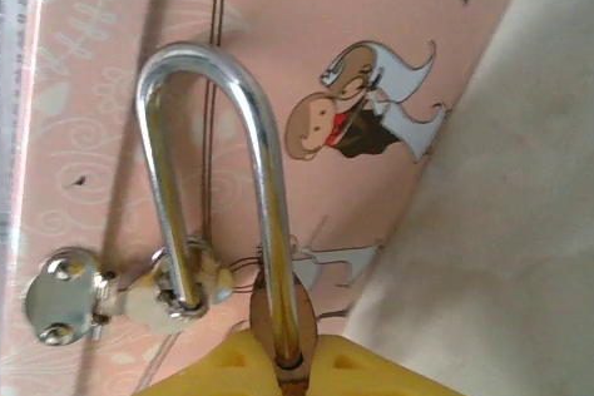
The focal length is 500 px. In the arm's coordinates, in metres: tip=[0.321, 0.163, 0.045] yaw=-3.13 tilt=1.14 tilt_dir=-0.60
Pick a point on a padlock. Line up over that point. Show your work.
Padlock: at (275, 237)
Going straight down, the gripper lands at: (426, 342)
Error right in the image ≈ 0.015 m (as if seen from straight overhead; perspective puts the point's pixel left of the landing spot)
Error up in the image ≈ 0.025 m
Image right, in the arm's axes = (cos(yaw), sin(yaw)) = (cos(-3.13), sin(-3.13)) = (-1.000, -0.012)
Image up, in the arm's axes = (-sin(yaw), cos(yaw)) = (0.012, -1.000)
Move = error right × image right + error up × image up = 0.015 × (-1.000, -0.012) + 0.025 × (0.012, -1.000) = (-0.015, -0.025) m
New position = tip + move = (0.321, 0.163) + (-0.015, -0.025) = (0.306, 0.138) m
Length of the move = √((-0.015)² + (-0.025)²) = 0.029 m
Lined up before moving (within 0.02 m)? 0.029 ≥ 0.02, so no
